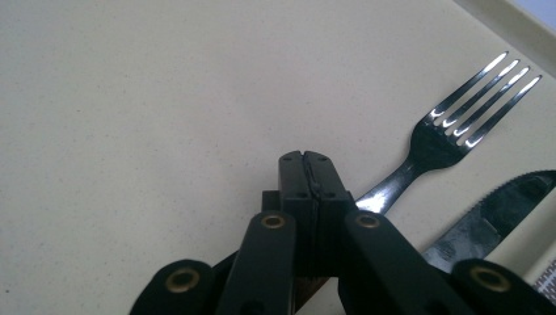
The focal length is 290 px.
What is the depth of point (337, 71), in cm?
14.0
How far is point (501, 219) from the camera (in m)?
0.112
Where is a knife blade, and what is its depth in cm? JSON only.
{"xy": [474, 236], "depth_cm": 10.7}
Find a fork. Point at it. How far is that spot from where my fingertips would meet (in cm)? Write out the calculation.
Where the fingertips would meet: pixel (300, 174), depth ~ 11.2 cm
Fork: pixel (442, 143), depth ~ 12.4 cm
Forward = object depth - fingertip depth = 12.4 - 11.2 = 1.2 cm
Right of the fingertips ~ 6.3 cm
Down from the fingertips ~ -1.3 cm
Straight-line distance = sqrt(forward**2 + right**2 + down**2) = sqrt(1.2**2 + 6.3**2 + (-1.3)**2) = 6.5 cm
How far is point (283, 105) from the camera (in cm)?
13.0
